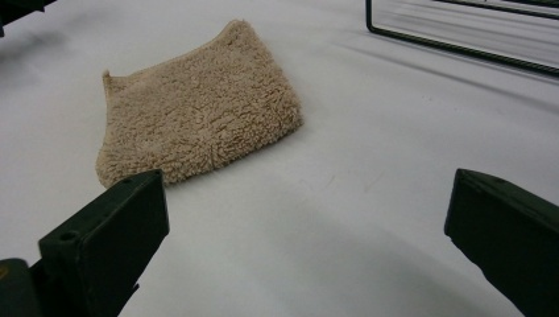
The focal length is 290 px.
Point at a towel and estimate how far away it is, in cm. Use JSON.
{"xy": [198, 110], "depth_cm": 19.3}
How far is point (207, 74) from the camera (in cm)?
21.7
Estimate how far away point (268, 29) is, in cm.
27.1
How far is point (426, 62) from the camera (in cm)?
19.5
